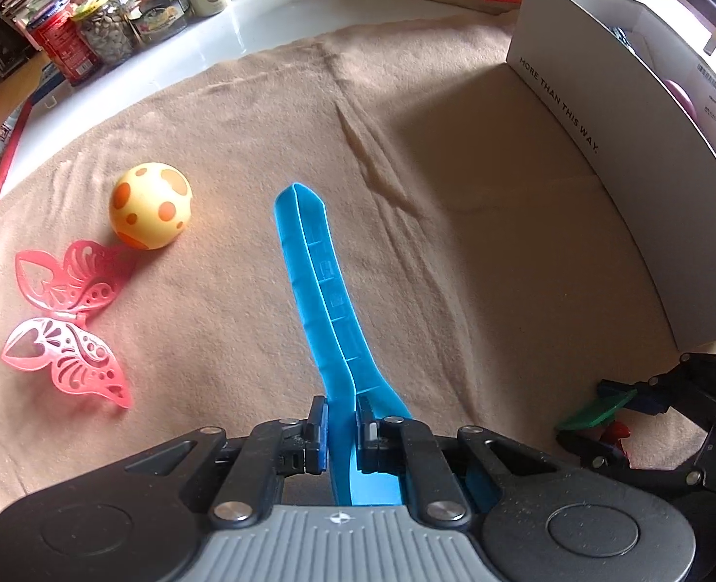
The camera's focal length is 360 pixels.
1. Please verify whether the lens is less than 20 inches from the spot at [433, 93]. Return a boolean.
true
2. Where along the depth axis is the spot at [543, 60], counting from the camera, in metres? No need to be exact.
approximately 0.24 metres
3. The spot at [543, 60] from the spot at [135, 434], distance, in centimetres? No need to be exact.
approximately 45 centimetres
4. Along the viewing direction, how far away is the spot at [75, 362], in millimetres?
approximately 192 millimetres
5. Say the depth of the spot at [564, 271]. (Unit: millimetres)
approximately 226 millimetres
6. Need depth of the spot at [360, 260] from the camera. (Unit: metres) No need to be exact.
approximately 0.24 metres
